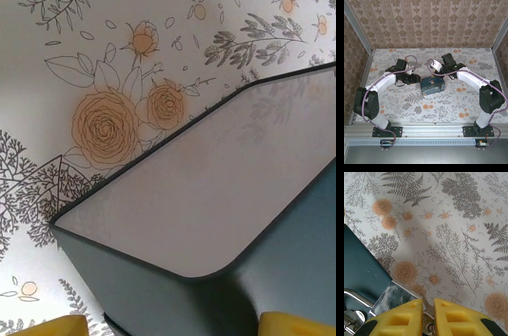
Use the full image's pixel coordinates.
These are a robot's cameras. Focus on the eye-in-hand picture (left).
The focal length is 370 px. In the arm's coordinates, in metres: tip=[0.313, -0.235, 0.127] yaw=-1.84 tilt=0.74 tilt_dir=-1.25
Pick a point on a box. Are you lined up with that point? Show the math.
Box: at (241, 174)
Spot straight below the gripper: (37, 252)
Offset right in the image ≈ 0.041 m
Offset up in the image ≈ 0.038 m
Image right, in the arm's axes = (cos(yaw), sin(yaw)) = (cos(-1.84), sin(-1.84)) = (-0.266, -0.964)
Image up, in the arm's axes = (-sin(yaw), cos(yaw)) = (0.964, -0.266)
Move = offset right * image right + offset up * image up = 0.041 * (-0.266, -0.964) + 0.038 * (0.964, -0.266) = (0.026, -0.050) m
Goal = tip + move = (0.313, -0.235) + (0.026, -0.050) = (0.339, -0.285) m
Distance to move = sqrt(0.026^2 + (-0.050)^2) = 0.056 m
Lined up (within 0.02 m)? 0.056 >= 0.02, so no
